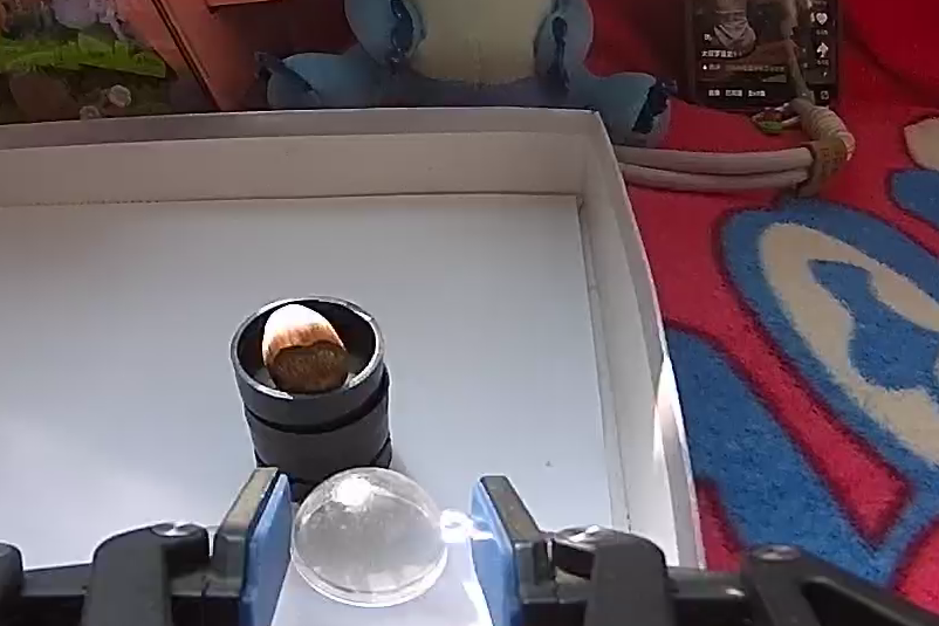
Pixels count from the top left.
depth from camera, the shallow white cardboard box located at x=73, y=279 vs the brown nut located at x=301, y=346: farther
Which way the brown nut moves to reach the shallow white cardboard box located at x=73, y=279, left or right in the image: left.
toward the black cylinder, the camera-relative depth direction for the shallow white cardboard box located at x=73, y=279: closer
The horizontal direction the shallow white cardboard box located at x=73, y=279 must move in the image to reach the black cylinder is right.
The way the black cylinder must go, vertically in the frame, to land at the shallow white cardboard box located at x=73, y=279 is up.
